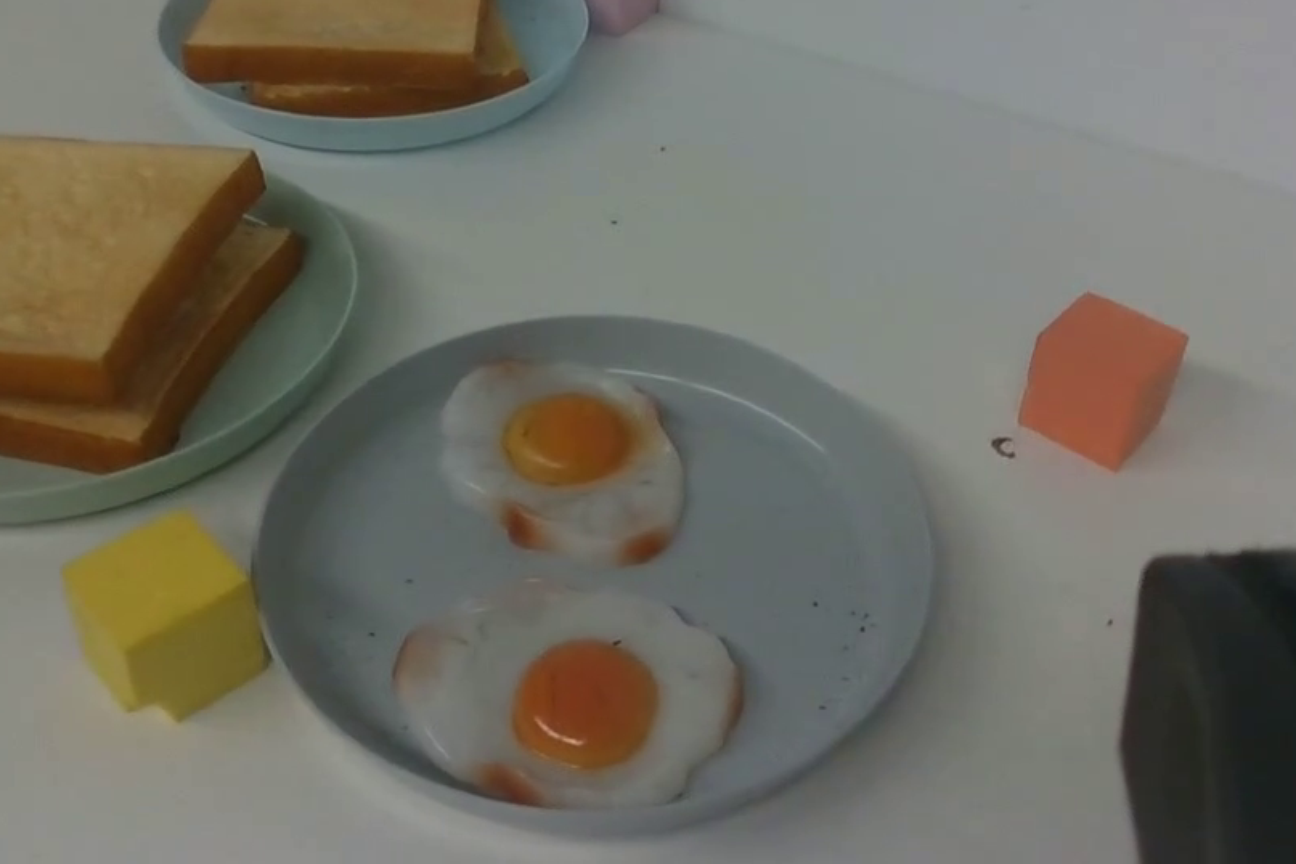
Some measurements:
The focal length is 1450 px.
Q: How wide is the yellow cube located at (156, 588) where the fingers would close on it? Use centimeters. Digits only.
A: 4.6
